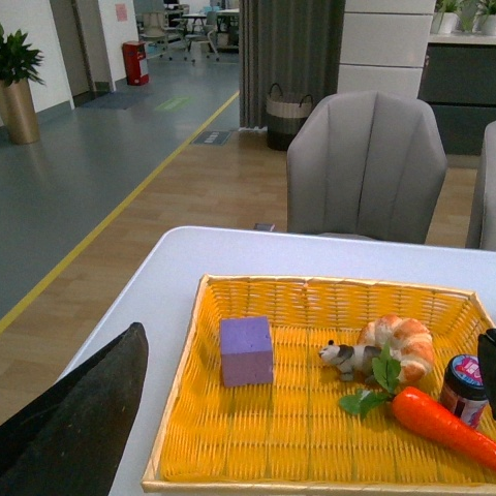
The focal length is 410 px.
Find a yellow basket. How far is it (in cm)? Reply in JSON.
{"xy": [282, 438], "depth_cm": 43.6}
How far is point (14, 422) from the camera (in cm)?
6.7
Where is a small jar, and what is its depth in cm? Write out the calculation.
Position in the image: (463, 397)
Opposite edges: (460, 418), (472, 356)
Size in pixels = √((472 − 460)² + (418 − 356)²) = 63 px
True size ≈ 6.5 cm
Distance from the camera = focal length × true size ÷ size in pixels = 410 × 6.5 ÷ 63 = 42.3 cm
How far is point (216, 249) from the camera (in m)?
0.801
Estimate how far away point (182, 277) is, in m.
0.719
